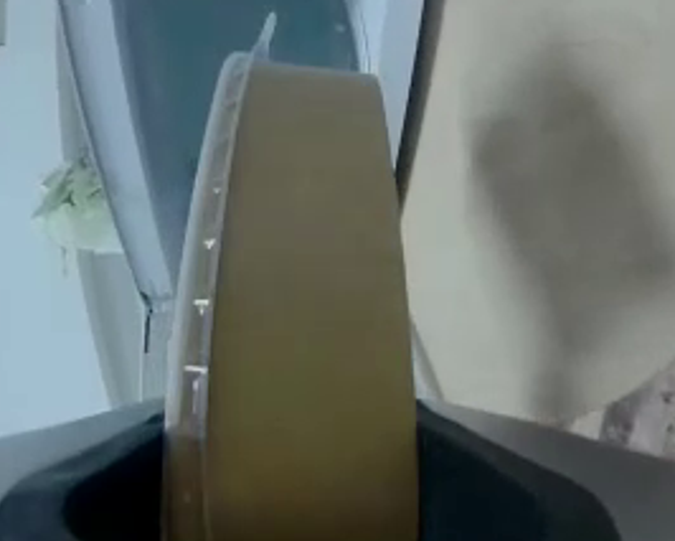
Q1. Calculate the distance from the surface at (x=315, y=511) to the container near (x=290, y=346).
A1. 36mm

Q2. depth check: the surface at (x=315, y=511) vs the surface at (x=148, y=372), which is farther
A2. the surface at (x=148, y=372)

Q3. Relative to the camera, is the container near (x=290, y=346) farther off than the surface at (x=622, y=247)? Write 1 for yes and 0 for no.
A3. 0

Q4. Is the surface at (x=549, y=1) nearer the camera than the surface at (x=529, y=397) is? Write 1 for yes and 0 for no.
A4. 1

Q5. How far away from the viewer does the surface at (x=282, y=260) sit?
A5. 94mm

